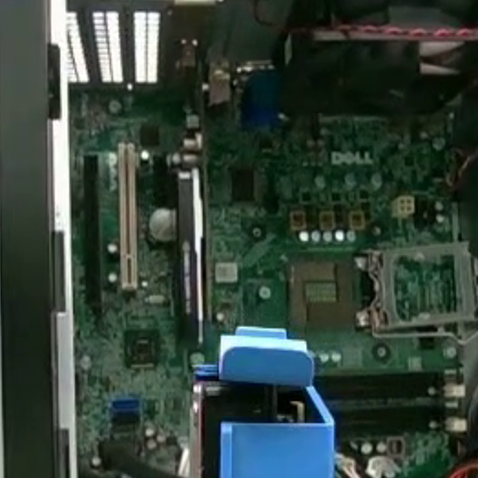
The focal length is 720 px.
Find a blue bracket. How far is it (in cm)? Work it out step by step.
Location: (274, 464)
Opposite edges: (221, 449), (332, 449)
Apparent size = 332 - 221 = 111 px
Actual size ≈ 1.9 cm
Distance from the camera = focal length * actual size / apparent size = 720 * 1.9 / 111 = 12.3 cm
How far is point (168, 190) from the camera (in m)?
0.430
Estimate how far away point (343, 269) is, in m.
0.440
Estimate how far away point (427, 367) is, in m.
0.445
